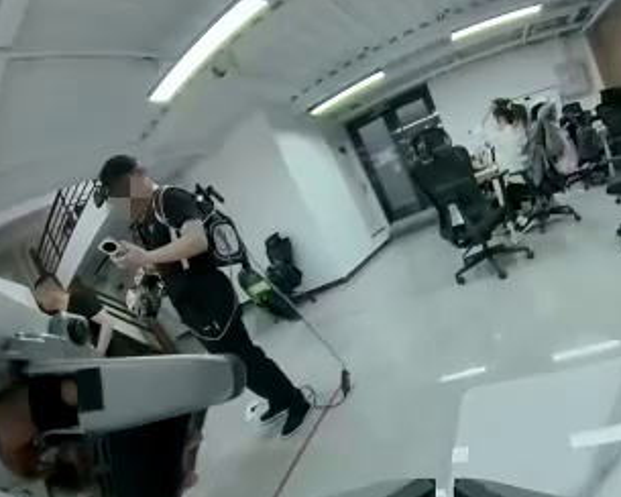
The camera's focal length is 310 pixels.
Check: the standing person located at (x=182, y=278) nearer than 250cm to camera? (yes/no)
Yes
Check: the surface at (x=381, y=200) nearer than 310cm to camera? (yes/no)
No
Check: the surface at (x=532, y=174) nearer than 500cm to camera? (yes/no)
Yes
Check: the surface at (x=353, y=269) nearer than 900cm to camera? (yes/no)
Yes
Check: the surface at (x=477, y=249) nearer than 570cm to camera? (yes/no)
Yes
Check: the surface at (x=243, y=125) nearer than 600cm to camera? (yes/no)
Yes
